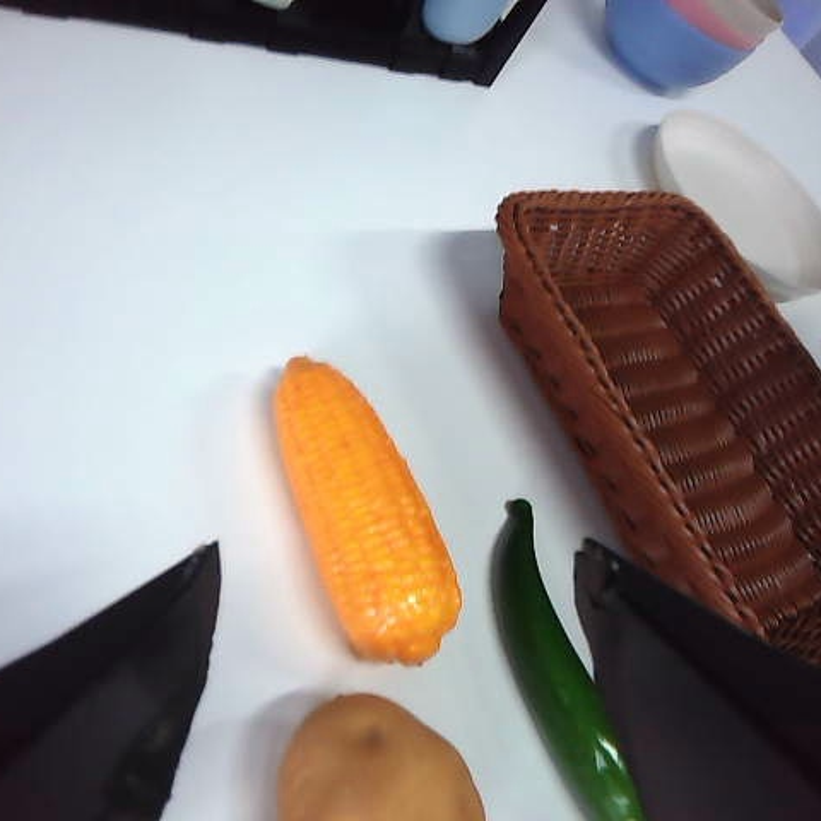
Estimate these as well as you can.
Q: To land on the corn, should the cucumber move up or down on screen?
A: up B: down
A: A
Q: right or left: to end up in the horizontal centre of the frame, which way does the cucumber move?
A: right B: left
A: B
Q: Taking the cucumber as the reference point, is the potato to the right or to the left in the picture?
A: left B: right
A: A
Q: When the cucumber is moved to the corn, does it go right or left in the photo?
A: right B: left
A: B
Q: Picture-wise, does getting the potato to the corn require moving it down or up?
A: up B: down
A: A
